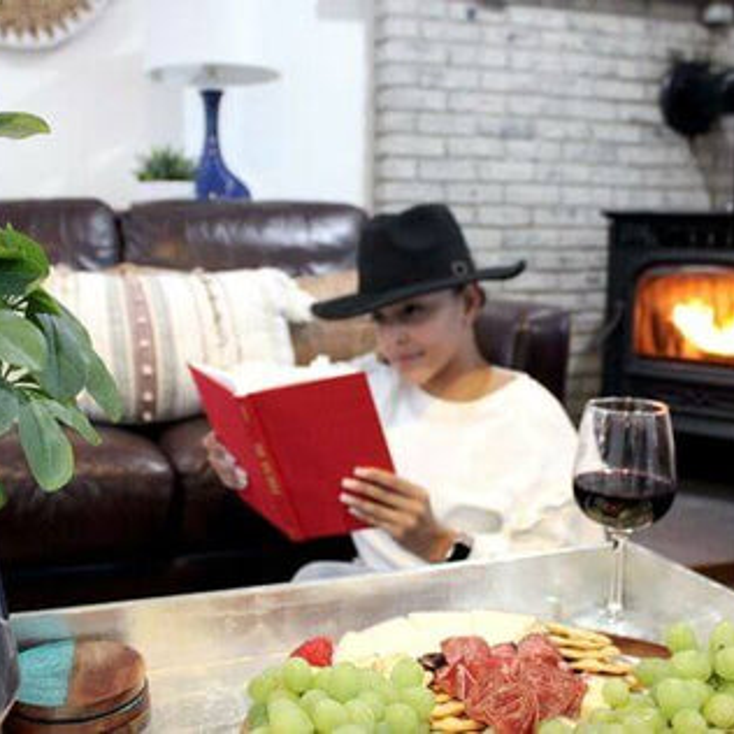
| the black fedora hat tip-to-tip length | 31 cm. |
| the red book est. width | 31 cm. |
